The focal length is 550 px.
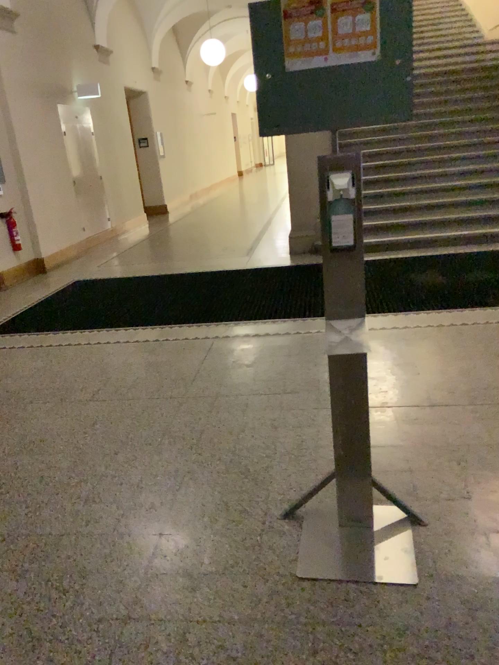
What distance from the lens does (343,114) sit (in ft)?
5.77

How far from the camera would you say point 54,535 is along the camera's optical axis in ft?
7.15

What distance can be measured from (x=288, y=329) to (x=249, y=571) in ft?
8.21

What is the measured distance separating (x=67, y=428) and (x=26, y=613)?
1.30 meters

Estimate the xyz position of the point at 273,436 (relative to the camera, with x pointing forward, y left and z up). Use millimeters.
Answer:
(2756, -123, -557)

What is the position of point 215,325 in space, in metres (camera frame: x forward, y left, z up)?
(4.57, 0.27, 0.00)

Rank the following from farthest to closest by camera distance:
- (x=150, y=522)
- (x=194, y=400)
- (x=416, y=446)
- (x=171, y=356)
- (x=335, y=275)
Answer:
(x=171, y=356) > (x=194, y=400) > (x=416, y=446) > (x=150, y=522) > (x=335, y=275)

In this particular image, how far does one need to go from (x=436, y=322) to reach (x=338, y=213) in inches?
106

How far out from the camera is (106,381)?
11.9ft

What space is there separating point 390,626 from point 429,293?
3424 mm

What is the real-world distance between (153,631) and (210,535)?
45 cm

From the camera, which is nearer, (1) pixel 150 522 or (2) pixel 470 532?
(2) pixel 470 532

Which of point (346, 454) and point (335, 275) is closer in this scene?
point (335, 275)

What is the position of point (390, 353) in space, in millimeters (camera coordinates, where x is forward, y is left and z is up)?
(3578, -920, -183)

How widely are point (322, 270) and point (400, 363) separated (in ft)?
6.09

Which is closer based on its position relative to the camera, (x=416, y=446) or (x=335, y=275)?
(x=335, y=275)

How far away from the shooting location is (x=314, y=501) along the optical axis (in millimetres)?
2209

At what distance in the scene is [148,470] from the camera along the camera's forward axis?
2562 millimetres

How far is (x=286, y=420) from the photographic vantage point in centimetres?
289

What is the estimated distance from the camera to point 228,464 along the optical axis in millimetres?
2549

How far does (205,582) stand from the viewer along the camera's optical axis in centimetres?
187

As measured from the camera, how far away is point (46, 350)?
14.2 ft

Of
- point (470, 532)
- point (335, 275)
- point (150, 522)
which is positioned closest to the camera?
point (335, 275)
